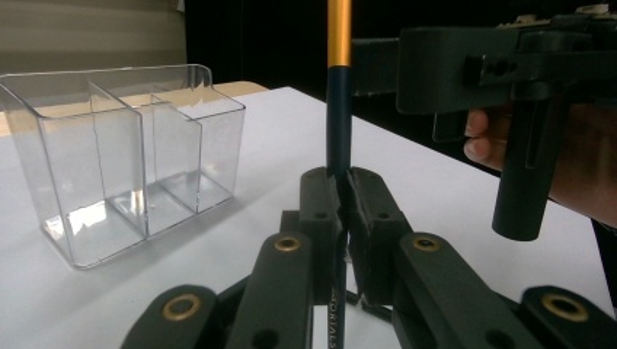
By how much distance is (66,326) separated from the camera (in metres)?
0.163

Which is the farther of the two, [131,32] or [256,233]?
[131,32]

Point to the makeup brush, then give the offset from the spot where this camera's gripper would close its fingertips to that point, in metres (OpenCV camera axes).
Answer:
[338,108], offset (-0.001, -0.027, -0.021)

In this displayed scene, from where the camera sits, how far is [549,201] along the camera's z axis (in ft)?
1.346

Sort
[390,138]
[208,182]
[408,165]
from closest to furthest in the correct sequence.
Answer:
[208,182], [408,165], [390,138]

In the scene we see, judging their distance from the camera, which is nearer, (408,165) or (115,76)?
(115,76)

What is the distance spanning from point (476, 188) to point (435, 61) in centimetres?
36.1

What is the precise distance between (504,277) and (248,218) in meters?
0.224

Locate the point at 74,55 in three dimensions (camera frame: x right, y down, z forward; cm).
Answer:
(-94.0, -47.8, 125.7)

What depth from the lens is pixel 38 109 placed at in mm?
178

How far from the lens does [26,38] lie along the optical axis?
1120mm

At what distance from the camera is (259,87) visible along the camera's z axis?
0.665 m

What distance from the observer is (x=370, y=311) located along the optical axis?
210 mm

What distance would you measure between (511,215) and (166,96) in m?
0.253

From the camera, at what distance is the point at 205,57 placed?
4.203 feet

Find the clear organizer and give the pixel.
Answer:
[122,159]

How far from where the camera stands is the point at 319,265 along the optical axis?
74 millimetres

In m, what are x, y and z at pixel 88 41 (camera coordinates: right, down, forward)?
(-0.897, -0.542, 1.271)

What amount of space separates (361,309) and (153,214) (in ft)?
0.508
